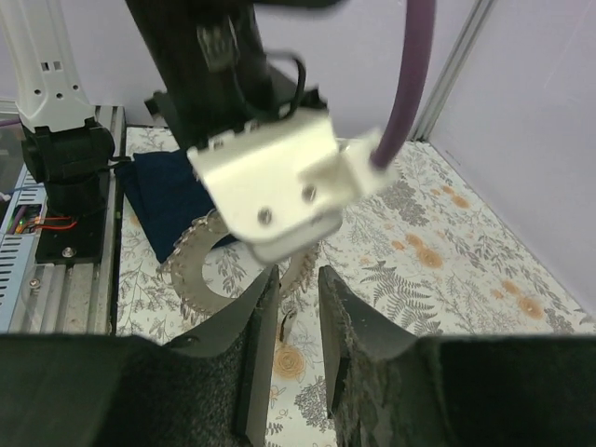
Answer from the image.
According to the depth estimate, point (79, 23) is sixty-one centimetres from the camera.
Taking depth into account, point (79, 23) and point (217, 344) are seventy-five centimetres apart.
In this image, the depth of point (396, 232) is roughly sixty-four centimetres.
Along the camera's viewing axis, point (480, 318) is fifty-four centimetres out.
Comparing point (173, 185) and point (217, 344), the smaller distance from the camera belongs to point (217, 344).
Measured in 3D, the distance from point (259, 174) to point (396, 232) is fifty-three centimetres.
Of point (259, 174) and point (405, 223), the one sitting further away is point (405, 223).
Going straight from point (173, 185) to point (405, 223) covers forty centimetres.
